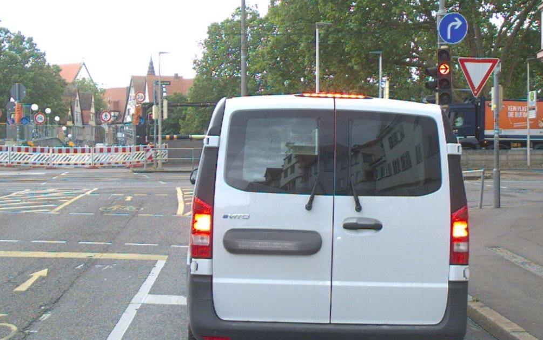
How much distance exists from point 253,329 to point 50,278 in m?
5.37

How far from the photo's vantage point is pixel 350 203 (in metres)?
5.43

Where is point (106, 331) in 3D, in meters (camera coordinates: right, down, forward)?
(-1.40, 1.30, 7.44)

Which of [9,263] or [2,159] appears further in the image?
[2,159]

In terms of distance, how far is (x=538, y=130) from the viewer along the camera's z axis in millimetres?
44878

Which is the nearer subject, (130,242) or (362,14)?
(130,242)

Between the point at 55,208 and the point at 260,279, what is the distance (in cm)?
1440

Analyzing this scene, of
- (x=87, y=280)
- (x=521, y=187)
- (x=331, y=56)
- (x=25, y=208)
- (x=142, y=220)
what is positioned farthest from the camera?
(x=331, y=56)

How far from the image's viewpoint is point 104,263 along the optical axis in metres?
11.2

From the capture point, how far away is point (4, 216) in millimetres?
16991

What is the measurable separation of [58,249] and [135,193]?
12370 millimetres

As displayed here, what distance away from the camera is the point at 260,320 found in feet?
17.8

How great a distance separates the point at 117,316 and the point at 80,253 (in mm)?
4255

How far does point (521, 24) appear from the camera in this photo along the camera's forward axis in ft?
151

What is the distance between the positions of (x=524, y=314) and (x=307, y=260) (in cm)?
326

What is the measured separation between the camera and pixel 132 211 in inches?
740

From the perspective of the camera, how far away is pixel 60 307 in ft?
27.7

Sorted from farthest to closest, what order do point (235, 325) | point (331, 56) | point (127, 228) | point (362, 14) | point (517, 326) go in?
point (331, 56)
point (362, 14)
point (127, 228)
point (517, 326)
point (235, 325)

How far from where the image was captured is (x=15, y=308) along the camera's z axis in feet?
27.2

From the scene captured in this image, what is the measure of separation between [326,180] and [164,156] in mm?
42579

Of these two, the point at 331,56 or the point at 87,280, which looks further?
the point at 331,56

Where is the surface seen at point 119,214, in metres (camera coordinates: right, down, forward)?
(-3.15, 0.87, 18.11)

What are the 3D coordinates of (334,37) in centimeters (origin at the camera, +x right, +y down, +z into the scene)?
(306, -614, 4251)
